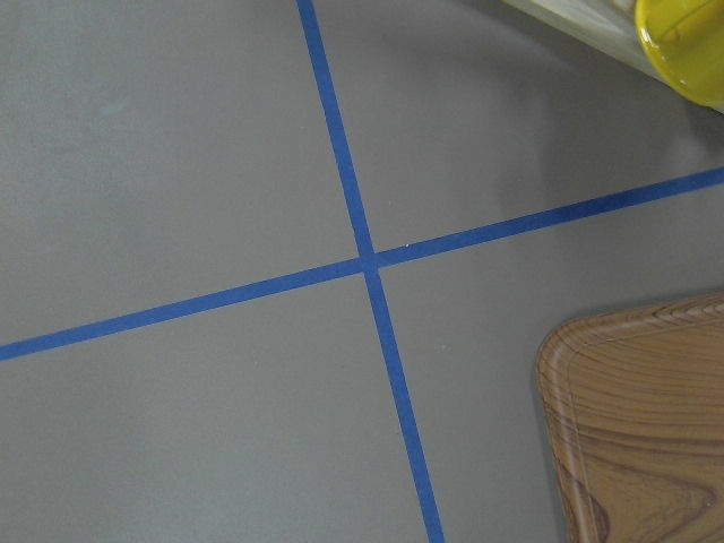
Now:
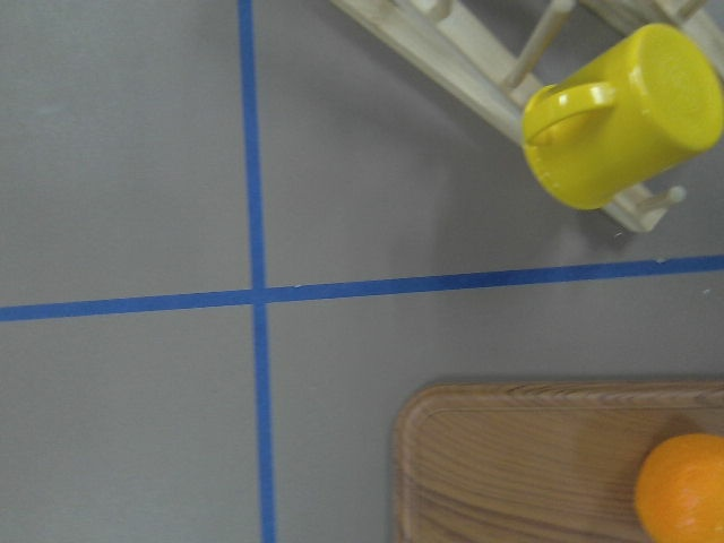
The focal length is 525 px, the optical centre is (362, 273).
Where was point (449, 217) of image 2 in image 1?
[554, 145]
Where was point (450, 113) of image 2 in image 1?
[537, 36]
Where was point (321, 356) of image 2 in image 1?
[445, 313]
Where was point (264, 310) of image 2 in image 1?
[377, 276]
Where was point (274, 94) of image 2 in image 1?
[346, 50]
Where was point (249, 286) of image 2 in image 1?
[357, 254]
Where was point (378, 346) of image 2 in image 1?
[503, 293]
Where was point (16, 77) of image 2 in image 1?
[73, 82]
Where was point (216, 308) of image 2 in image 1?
[327, 283]
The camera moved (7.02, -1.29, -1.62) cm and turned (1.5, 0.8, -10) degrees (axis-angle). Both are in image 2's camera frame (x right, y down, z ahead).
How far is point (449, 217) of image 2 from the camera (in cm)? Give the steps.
Match in image 1: (554, 145)
Lens distortion: small
With the camera's turn undone = (554, 145) rotated by (-1.5, -0.8, 10) degrees = (563, 194)
Disparity in x = 563 - 449 = 114 px
Pixels from centre = 563 - 362 = 201 px
Depth = (focal length * move right - pixels from centre * move ahead) / disparity = (525 * 7.02 - 201 * (-1.62)) / 114 = (3685.5 - (-325.62)) / 114 = 4011.12 / 114 = 35.2 cm
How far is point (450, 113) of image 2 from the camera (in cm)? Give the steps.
Match in image 1: (537, 36)
Lens distortion: small
With the camera's turn undone = (537, 36) rotated by (-1.5, -0.8, 10) degrees = (564, 86)
Disparity in x = 564 - 450 = 114 px
Pixels from centre = 564 - 362 = 202 px
Depth = (focal length * move right - pixels from centre * move ahead) / disparity = (525 * 7.02 - 202 * (-1.62)) / 114 = (3685.5 - (-327.24)) / 114 = 4012.74 / 114 = 35.2 cm
